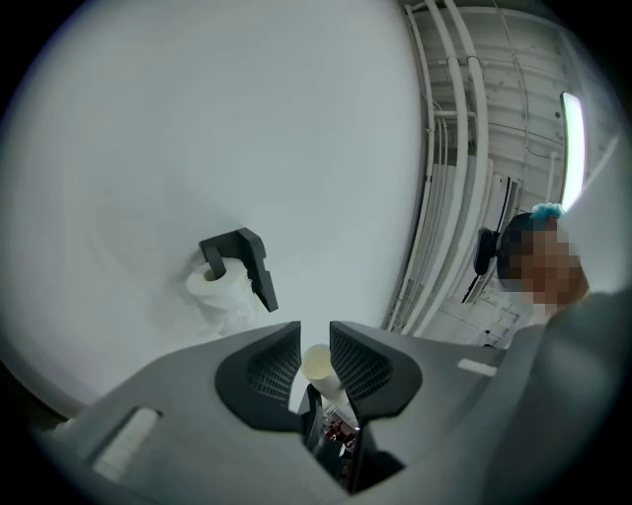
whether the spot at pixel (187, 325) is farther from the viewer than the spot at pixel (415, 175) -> No
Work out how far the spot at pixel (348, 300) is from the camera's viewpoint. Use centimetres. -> It's 78.6 cm away.
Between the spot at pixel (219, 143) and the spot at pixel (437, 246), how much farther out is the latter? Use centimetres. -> 108.9 cm farther.
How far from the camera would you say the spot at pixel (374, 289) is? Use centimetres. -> Its depth is about 105.9 cm.
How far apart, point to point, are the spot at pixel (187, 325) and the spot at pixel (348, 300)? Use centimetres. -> It's about 71.7 cm.
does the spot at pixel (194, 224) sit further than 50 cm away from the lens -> No
